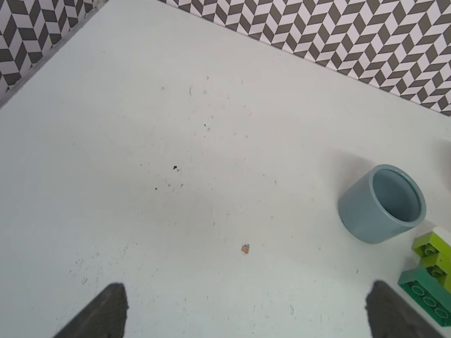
Q1. Could you estimate how far the grey-blue cup is from the fingertips of the gripper? Use centimetres.
A1. 28.2 centimeters

